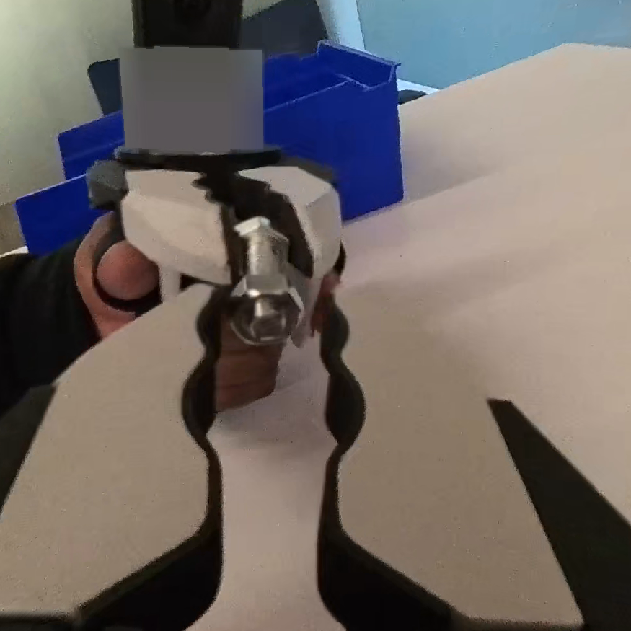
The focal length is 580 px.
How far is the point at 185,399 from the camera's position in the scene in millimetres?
89

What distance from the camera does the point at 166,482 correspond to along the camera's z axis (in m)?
0.074

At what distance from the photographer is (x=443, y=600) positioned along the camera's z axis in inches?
2.49

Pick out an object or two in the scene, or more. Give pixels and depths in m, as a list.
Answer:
- silver nut (265, 311): 0.135 m

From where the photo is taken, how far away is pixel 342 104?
1.301ft

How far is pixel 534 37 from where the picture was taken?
77.9cm
